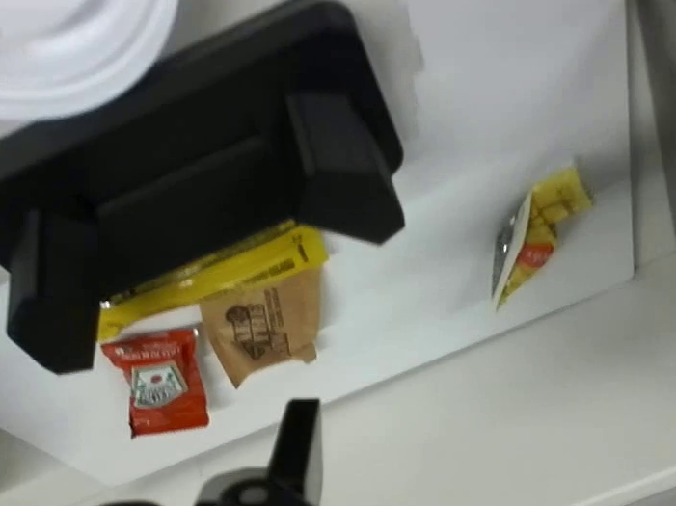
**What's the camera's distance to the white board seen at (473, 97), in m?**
0.243 metres

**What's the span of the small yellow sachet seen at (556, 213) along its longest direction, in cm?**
5.7 centimetres

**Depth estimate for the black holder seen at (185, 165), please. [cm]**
21.9 centimetres

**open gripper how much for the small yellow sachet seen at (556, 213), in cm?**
2.2 centimetres

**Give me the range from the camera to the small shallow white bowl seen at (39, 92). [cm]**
19.6 centimetres

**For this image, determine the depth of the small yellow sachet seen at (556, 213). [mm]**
279 millimetres

